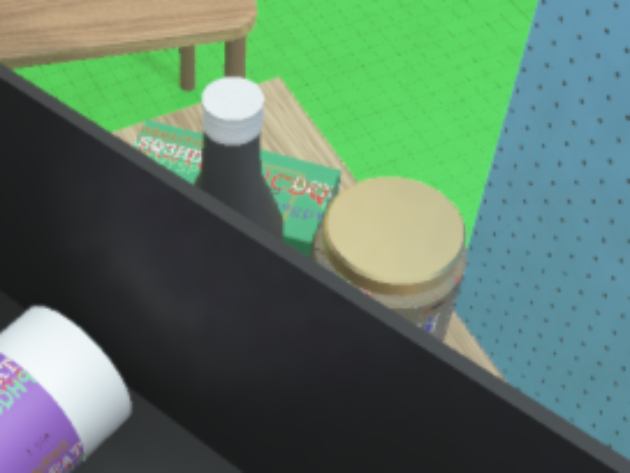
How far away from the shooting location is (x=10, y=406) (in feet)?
2.004

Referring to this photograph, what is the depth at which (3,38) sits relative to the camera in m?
1.401

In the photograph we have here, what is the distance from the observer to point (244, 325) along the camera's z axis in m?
0.582

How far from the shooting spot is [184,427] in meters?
0.708

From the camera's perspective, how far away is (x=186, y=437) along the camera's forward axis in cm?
70.5

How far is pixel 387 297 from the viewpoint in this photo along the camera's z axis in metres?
0.667
